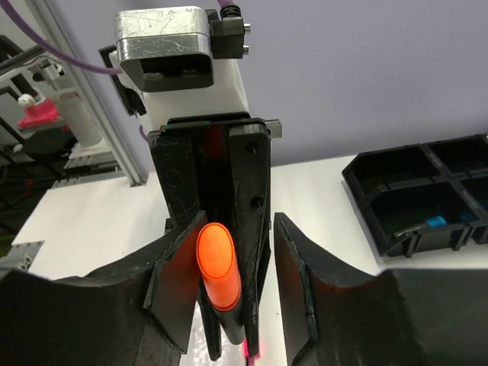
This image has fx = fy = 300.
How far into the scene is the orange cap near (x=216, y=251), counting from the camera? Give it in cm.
11.9
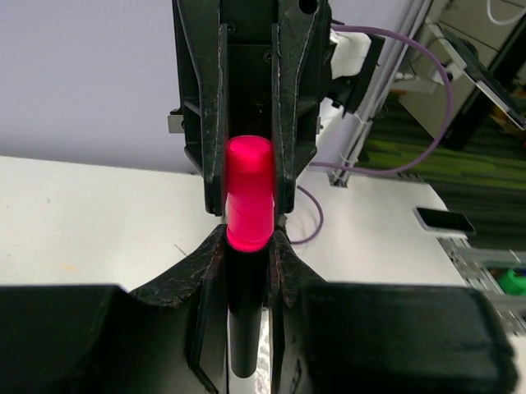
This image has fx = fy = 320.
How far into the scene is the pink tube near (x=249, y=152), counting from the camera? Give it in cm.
10.3
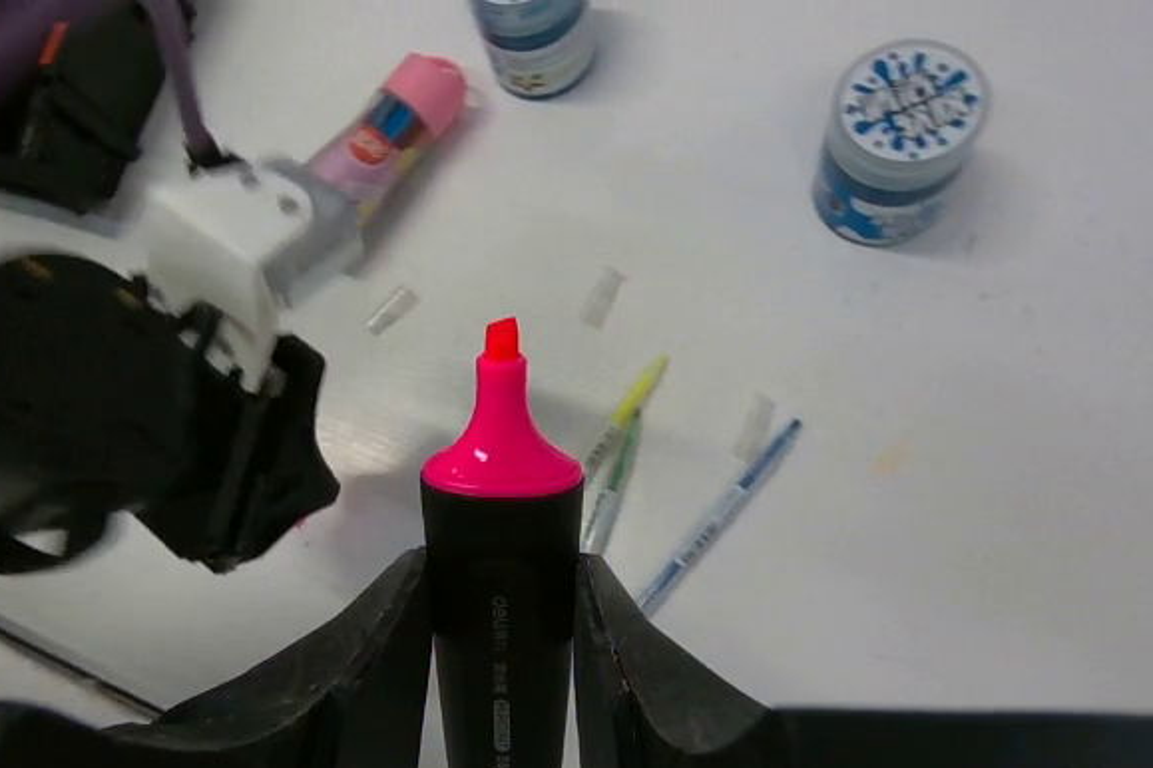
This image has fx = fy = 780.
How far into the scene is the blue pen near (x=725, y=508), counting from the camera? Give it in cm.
38.0
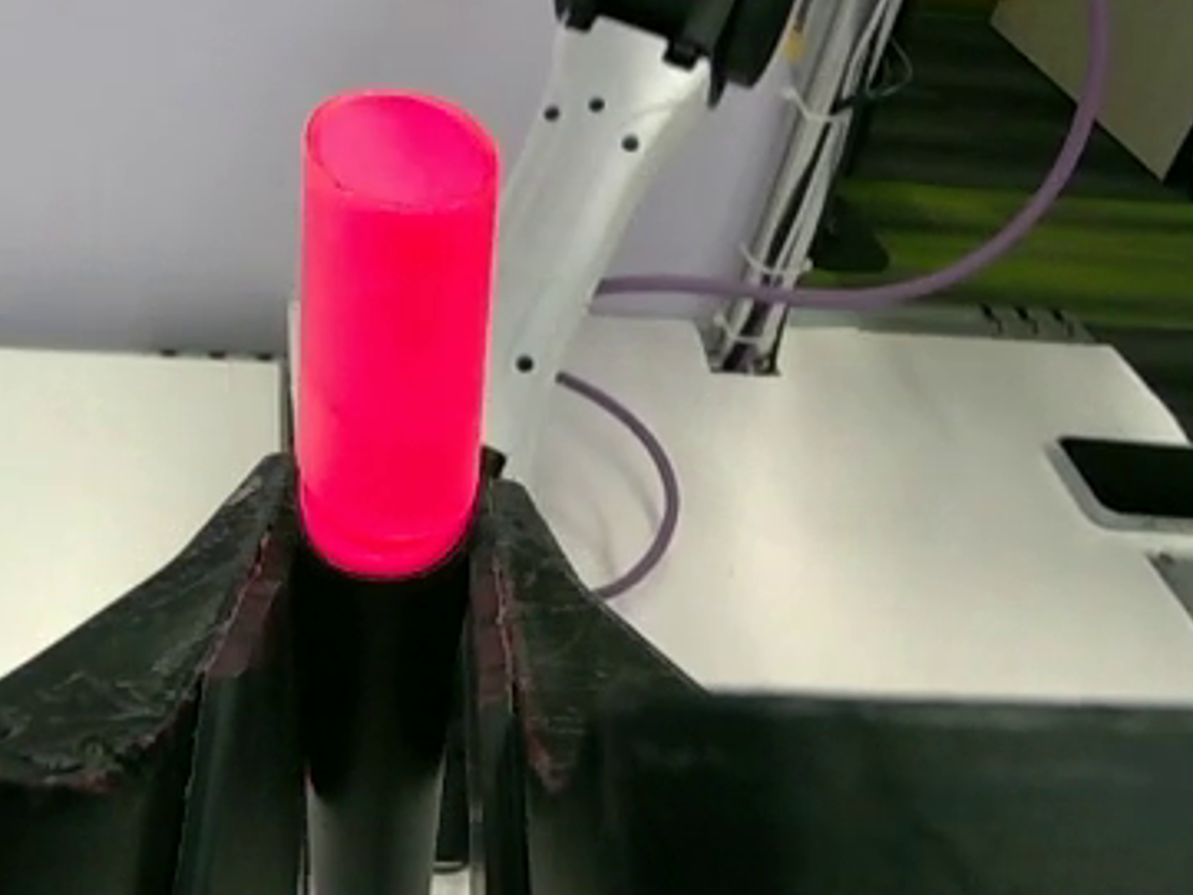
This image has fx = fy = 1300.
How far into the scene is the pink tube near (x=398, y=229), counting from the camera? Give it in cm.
9.9
